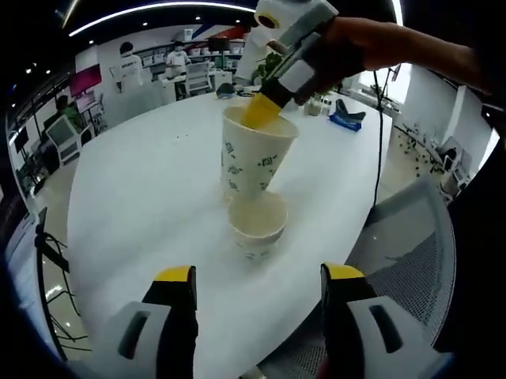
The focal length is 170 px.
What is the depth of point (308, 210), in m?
0.331
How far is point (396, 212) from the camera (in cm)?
28.4
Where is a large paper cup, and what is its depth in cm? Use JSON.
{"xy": [254, 154], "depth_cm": 13.9}
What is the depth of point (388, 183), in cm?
165.3
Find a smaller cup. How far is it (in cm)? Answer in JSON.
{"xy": [257, 221], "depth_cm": 18.9}
